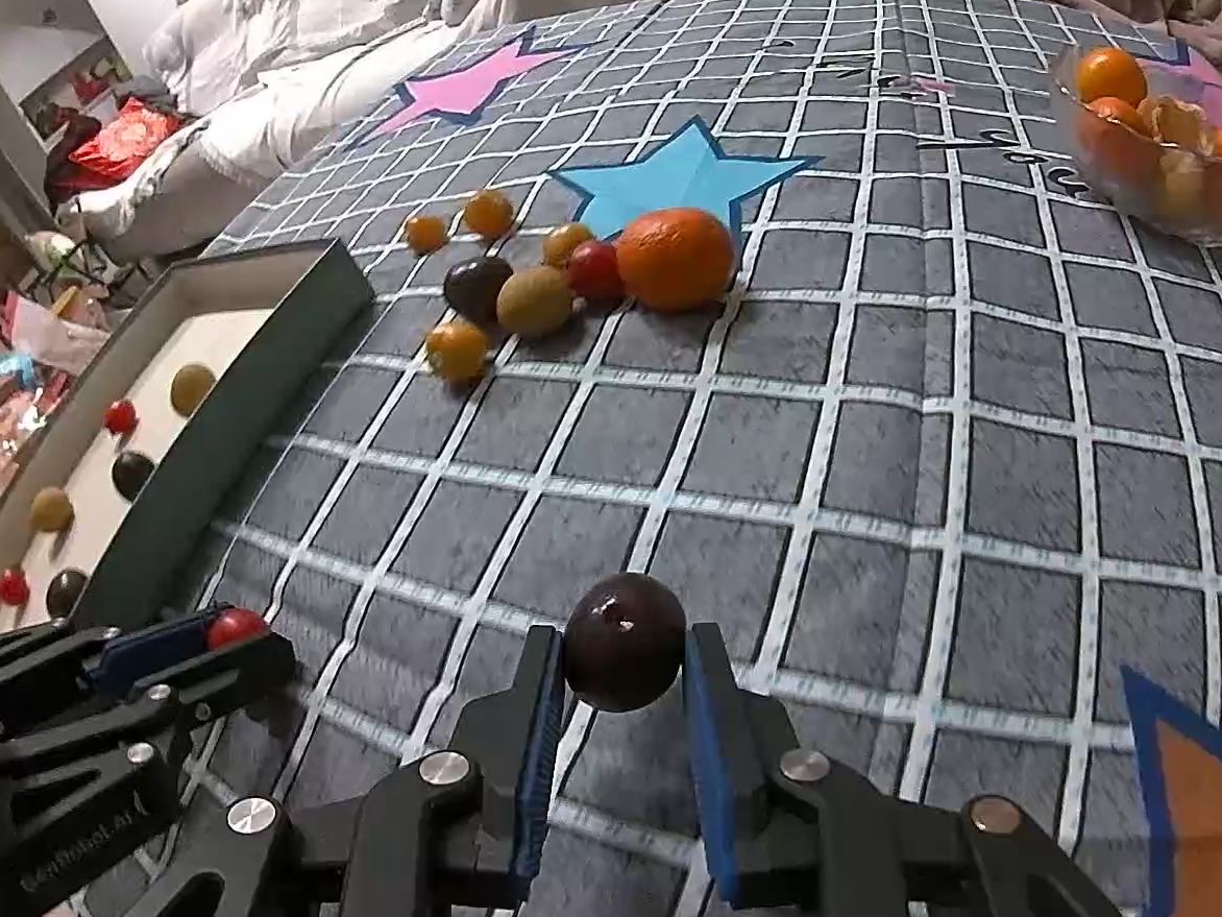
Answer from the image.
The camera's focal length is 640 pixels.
* **nearest to cam (the dark purple round plum-like fruit located at (x=622, y=640)|the brownish-green kiwi-like fruit located at (x=534, y=300)):** the dark purple round plum-like fruit
* **the large orange mandarin span across:** 3.9 centimetres
* **the light blue paper star distance to camera:** 27.0 centimetres
